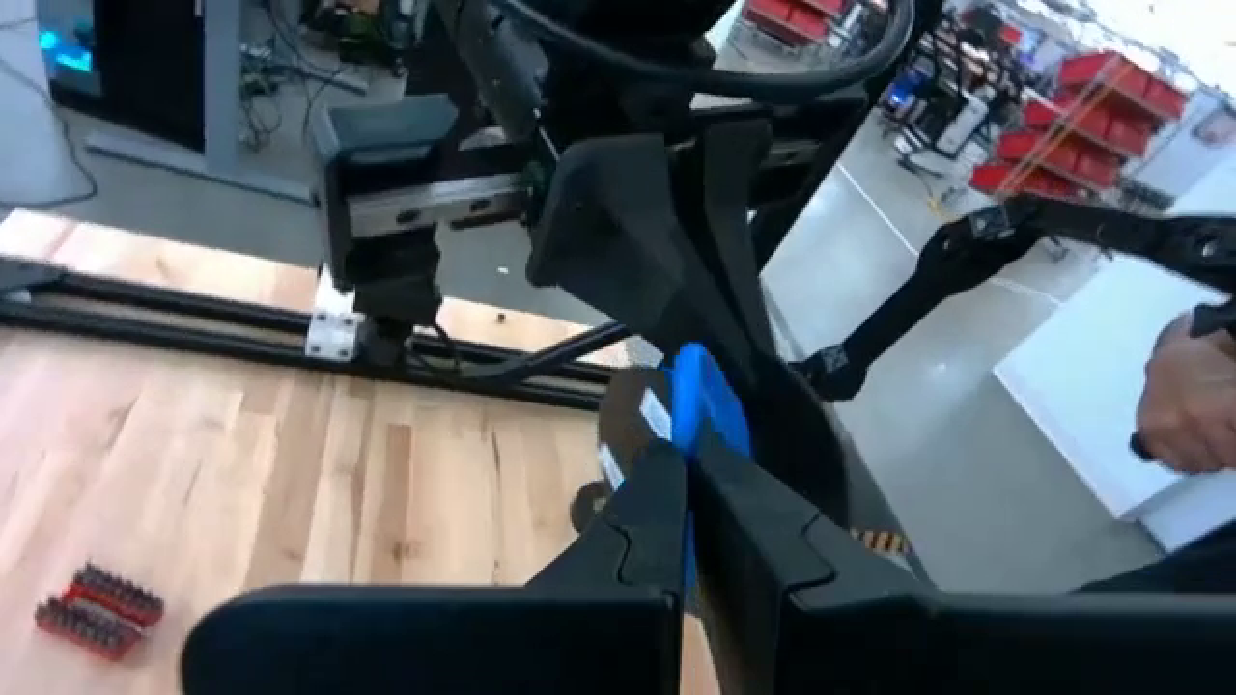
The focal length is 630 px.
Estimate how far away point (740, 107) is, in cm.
20.2
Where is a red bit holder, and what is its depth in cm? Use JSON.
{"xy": [87, 599], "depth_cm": 46.0}
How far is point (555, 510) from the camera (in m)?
0.720
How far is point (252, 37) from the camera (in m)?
1.931
